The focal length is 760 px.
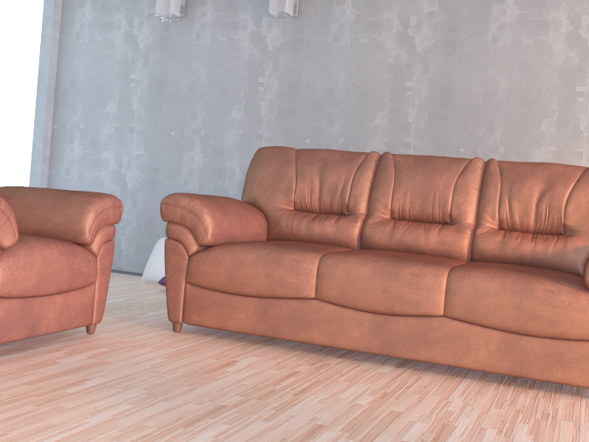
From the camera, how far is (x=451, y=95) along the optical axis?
4.81 meters

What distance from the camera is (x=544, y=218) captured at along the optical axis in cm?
362

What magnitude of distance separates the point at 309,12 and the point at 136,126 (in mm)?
1552

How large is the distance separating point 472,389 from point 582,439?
0.59 metres

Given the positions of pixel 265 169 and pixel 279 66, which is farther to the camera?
pixel 279 66

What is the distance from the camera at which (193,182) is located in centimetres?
548

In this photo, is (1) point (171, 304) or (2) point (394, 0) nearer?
(1) point (171, 304)

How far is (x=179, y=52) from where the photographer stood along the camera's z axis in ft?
18.1

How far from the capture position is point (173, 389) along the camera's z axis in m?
2.57

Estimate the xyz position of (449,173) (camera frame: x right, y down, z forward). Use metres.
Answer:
(0.79, -0.24, 3.84)

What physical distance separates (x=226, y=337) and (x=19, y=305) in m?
1.02

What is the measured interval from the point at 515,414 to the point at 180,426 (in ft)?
3.85

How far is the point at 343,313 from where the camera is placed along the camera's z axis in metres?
3.24

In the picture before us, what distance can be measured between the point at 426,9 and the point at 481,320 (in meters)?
2.55

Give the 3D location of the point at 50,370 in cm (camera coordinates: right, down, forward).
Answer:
(-86, 53, 268)

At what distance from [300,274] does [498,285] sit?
0.84 metres

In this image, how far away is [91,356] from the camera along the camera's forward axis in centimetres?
294

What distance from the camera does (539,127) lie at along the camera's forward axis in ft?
15.1

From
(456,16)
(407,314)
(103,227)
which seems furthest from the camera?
(456,16)

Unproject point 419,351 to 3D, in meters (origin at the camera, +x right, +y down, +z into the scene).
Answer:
(0.51, 0.54, 3.12)

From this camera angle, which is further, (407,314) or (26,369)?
(407,314)

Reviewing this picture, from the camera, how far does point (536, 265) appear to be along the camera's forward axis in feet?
11.6

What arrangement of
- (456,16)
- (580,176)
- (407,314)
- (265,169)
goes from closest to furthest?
(407,314) < (580,176) < (265,169) < (456,16)
